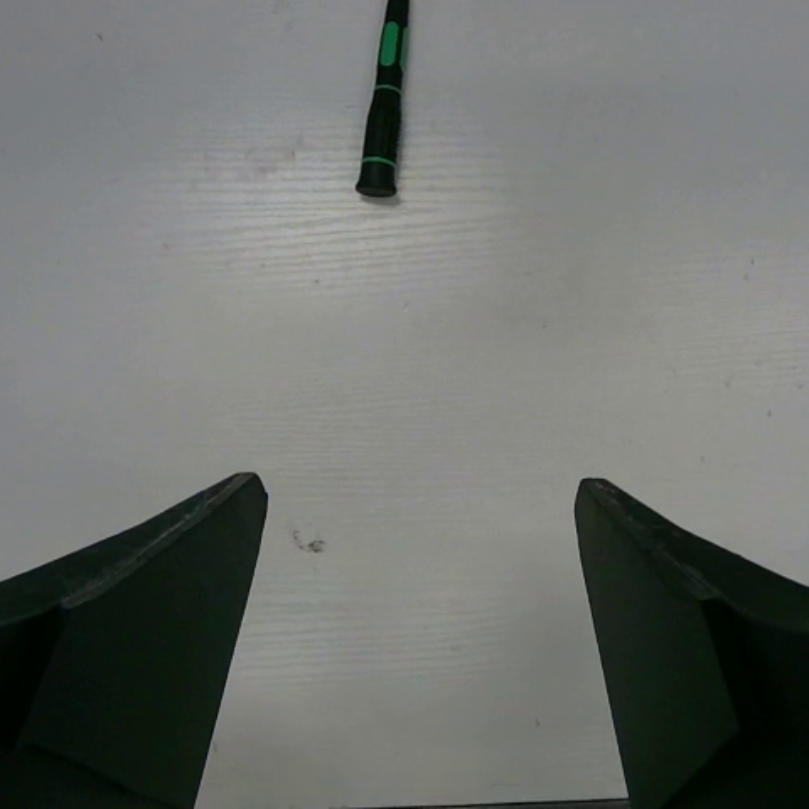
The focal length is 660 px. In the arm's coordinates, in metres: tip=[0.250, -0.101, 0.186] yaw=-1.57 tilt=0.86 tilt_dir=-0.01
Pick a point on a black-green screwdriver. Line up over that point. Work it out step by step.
Black-green screwdriver: at (376, 181)
Going straight down, the gripper lands at: (426, 442)
Offset right in the image ≈ -0.024 m
Offset up in the image ≈ 0.122 m
Image right, in the arm's axes = (cos(yaw), sin(yaw)) = (cos(-1.57), sin(-1.57)) = (0.001, -1.000)
Image up, in the arm's axes = (-sin(yaw), cos(yaw)) = (1.000, 0.001)
Move = offset right * image right + offset up * image up = -0.024 * (0.001, -1.000) + 0.122 * (1.000, 0.001) = (0.122, 0.024) m
New position = tip + move = (0.250, -0.101) + (0.122, 0.024) = (0.372, -0.077) m
Length of the move = sqrt(0.122^2 + 0.024^2) = 0.124 m
Lined up already (within 0.02 m)? 0.124 >= 0.02, so no
